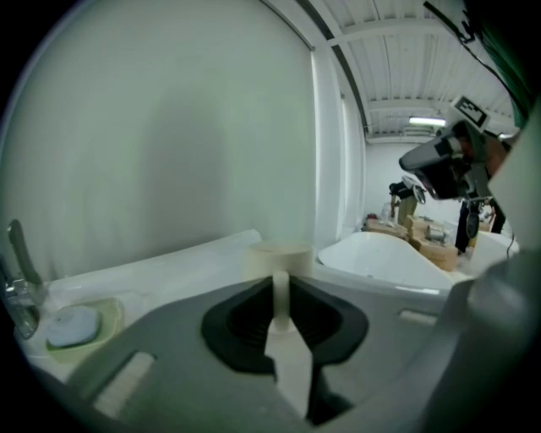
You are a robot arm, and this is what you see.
Q: If you measured from the camera, would point (166, 151) or the handle located at (280, 298) be closer?
A: the handle located at (280, 298)
Q: State how much farther from the camera point (243, 174) is than point (210, 189). Answer in centimeters.
A: approx. 7.6 cm
Q: Which is closer to where the photo was taken from, point (349, 177) or point (223, 185)?
A: point (223, 185)
Q: Which object lies further away from the lens, point (347, 105) or point (217, 162)?
A: point (347, 105)
